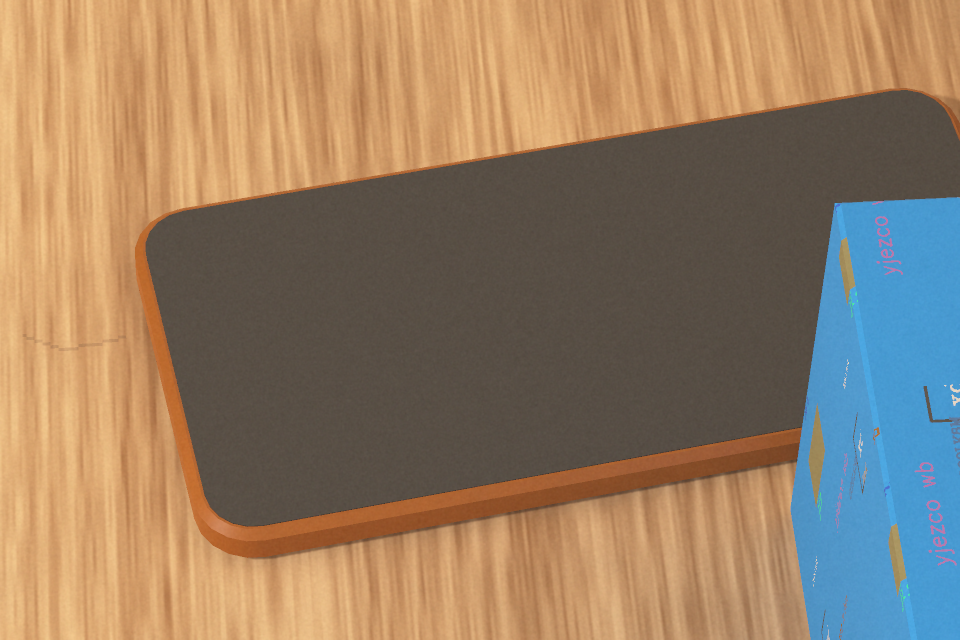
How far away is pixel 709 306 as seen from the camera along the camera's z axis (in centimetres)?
73.0

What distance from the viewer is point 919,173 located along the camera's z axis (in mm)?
750

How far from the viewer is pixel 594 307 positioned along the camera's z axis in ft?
2.393

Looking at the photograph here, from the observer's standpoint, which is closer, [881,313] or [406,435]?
[881,313]

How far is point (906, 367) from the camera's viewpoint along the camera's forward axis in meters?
0.625

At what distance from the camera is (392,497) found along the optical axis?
703mm

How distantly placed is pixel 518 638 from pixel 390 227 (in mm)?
87

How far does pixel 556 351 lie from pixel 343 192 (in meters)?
0.053

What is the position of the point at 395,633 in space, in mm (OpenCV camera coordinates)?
(-14, 54, 695)

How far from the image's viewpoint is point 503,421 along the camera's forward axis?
0.713 metres

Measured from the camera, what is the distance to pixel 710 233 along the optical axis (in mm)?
741

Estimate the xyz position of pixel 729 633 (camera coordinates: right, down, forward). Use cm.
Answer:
(4.3, 5.4, 69.7)

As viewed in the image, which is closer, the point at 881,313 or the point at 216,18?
the point at 881,313

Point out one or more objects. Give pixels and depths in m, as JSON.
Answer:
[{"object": "phone", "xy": [514, 319], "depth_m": 0.727}]

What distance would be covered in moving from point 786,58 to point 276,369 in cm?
12.6

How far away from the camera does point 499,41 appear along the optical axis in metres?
0.779

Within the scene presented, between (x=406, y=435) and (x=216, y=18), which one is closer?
(x=406, y=435)

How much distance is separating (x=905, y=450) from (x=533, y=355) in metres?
0.121
